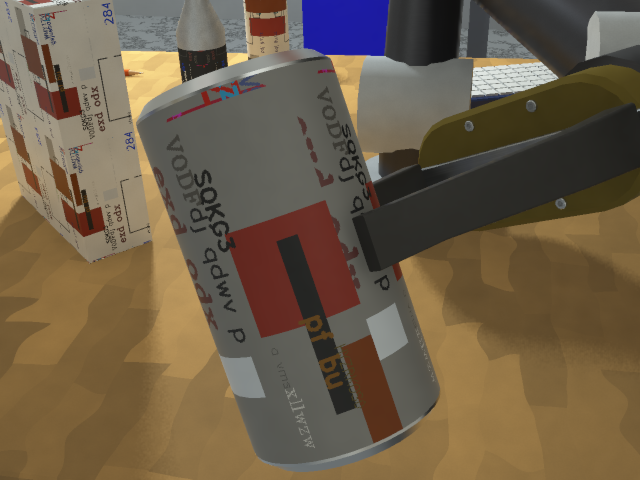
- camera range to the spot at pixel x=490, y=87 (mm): 929
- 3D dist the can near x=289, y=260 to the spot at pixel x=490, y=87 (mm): 786
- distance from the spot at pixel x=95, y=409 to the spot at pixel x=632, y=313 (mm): 381
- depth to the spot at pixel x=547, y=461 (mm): 406
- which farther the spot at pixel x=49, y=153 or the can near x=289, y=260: spot at pixel x=49, y=153
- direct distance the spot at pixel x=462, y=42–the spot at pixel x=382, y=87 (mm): 3540
